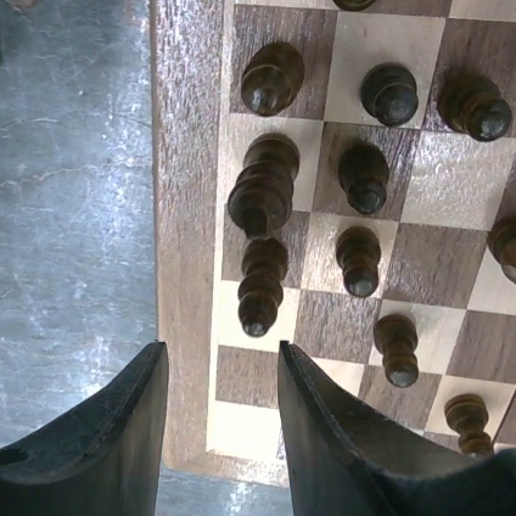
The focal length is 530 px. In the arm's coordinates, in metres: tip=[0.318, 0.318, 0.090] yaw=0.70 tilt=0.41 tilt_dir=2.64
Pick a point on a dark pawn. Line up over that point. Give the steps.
Dark pawn: pixel (275, 69)
Going straight down, the gripper lands at: (245, 273)
Error right in the image ≈ 0.012 m
Error up in the image ≈ 0.073 m
Image right, in the arm's axes = (cos(yaw), sin(yaw)) = (cos(0.70), sin(0.70)) = (0.765, 0.644)
Image up, in the arm's axes = (-sin(yaw), cos(yaw)) = (-0.644, 0.765)
Move = error right * image right + error up * image up = 0.012 * (0.765, 0.644) + 0.073 * (-0.644, 0.765) = (-0.038, 0.064) m
Target = tip + move = (0.318, 0.318) + (-0.038, 0.064) = (0.280, 0.382) m
Distance to move = sqrt((-0.038)^2 + 0.064^2) = 0.074 m
Lined up to begin with (within 0.02 m)? 0.074 >= 0.02, so no
